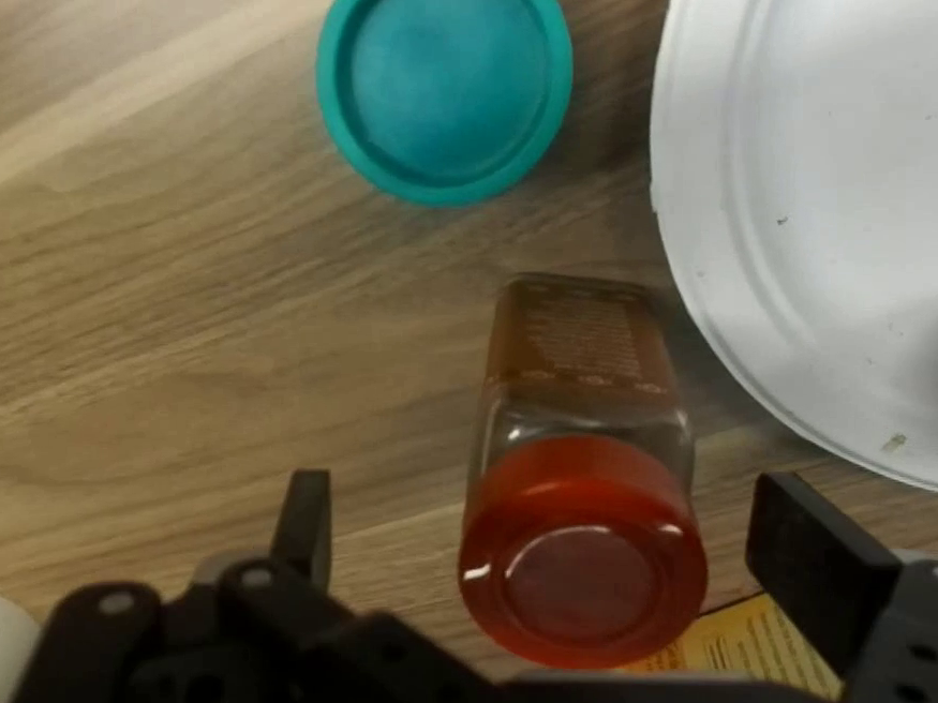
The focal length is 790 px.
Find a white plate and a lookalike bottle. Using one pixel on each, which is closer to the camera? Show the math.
White plate: pixel (865, 119), depth: about 19.2 cm
Lookalike bottle: pixel (579, 555), depth: about 13.5 cm
Depths: 13.5 < 19.2
Answer: lookalike bottle
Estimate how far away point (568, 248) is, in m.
0.220
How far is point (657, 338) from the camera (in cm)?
19.4
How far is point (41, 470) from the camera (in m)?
0.290
